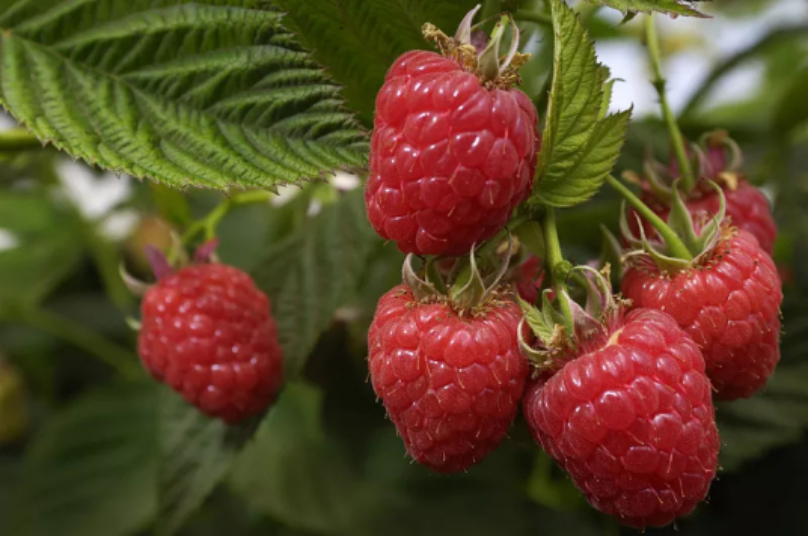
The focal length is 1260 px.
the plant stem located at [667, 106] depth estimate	0.175 m
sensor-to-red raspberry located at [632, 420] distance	0.146 m
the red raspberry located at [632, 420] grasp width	0.020 m
